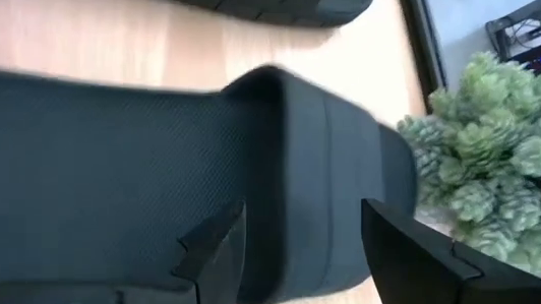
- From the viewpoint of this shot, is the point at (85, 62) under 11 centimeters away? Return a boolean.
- false
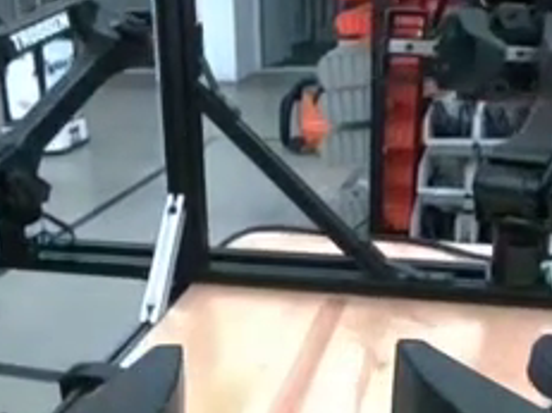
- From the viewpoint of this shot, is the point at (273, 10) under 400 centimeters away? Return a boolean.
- false
